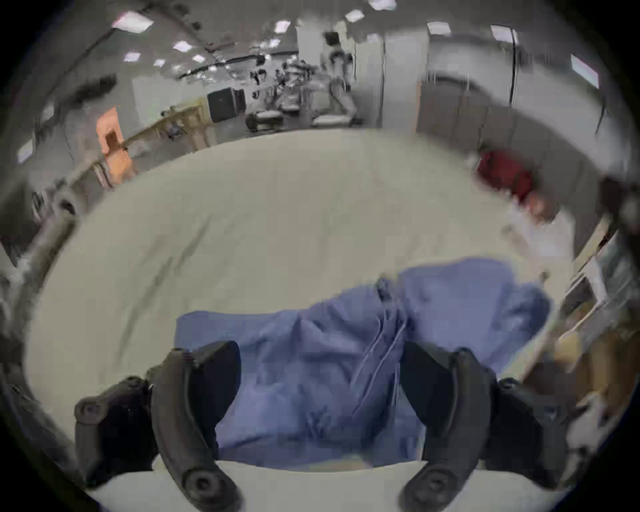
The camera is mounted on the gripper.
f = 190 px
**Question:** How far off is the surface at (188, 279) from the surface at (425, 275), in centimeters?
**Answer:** 31.7 cm

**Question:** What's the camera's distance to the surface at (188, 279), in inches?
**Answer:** 8.6 in

